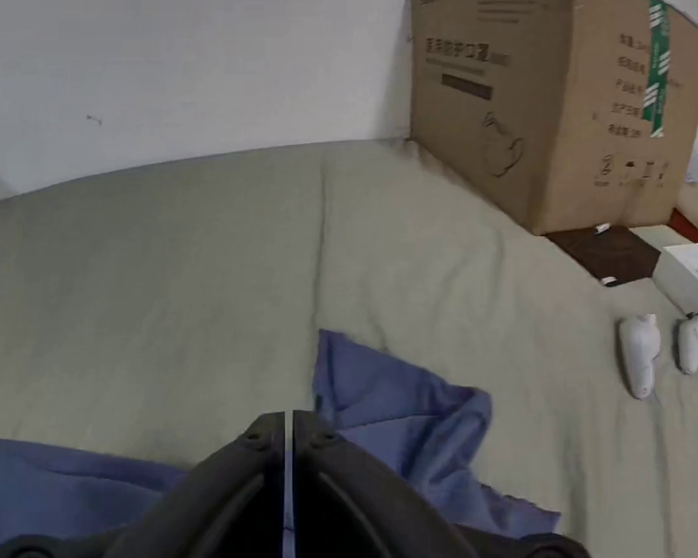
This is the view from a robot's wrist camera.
farther from lens, the spot at 551,330 or the spot at 179,153: the spot at 179,153
depth reading for the spot at 225,282: 464 millimeters
the spot at 402,92 or the spot at 416,451 farther away: the spot at 402,92
less depth (the spot at 83,235 vs the spot at 33,150): the spot at 83,235
line length the spot at 225,282 to the spot at 402,92: 826 millimeters
